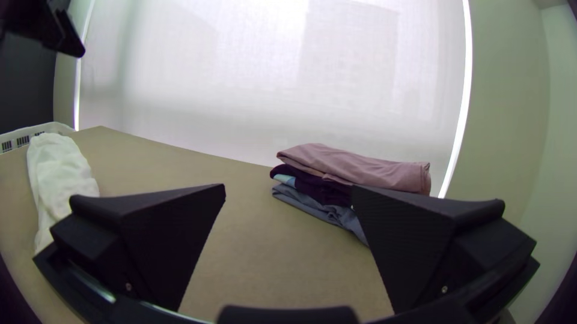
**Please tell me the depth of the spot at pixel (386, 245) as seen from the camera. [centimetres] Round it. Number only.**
7

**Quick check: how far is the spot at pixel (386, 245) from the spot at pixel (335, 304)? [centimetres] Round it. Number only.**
17

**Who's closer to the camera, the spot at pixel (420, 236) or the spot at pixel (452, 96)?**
spot at pixel (420, 236)

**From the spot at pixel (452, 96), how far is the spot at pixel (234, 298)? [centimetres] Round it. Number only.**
79

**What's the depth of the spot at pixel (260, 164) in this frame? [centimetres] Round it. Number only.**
62

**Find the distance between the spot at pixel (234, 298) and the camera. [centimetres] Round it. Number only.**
16

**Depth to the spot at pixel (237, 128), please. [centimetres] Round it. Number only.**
62

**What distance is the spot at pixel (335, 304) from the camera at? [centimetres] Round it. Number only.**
17

